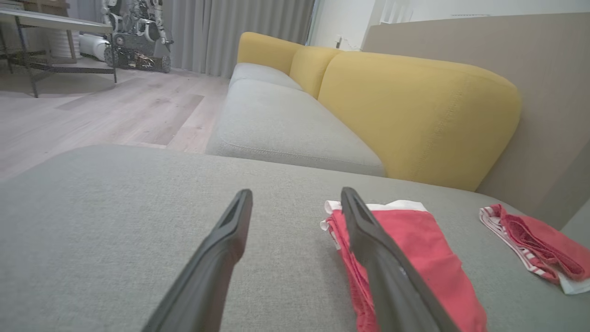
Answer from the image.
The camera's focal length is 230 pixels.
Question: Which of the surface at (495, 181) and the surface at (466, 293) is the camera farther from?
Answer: The surface at (495, 181).

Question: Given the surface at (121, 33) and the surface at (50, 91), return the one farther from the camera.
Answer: The surface at (121, 33).

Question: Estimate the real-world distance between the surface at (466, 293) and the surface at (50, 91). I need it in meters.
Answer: 2.32 m.

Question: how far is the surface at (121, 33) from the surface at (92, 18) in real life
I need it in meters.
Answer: 0.72 m.

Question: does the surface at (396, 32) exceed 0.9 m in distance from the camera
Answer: Yep.

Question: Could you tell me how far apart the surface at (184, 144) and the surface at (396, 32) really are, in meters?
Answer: 1.43 m.

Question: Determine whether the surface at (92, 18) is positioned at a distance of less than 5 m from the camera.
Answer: Yep.

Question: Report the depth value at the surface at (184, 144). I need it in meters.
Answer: 1.23 m.

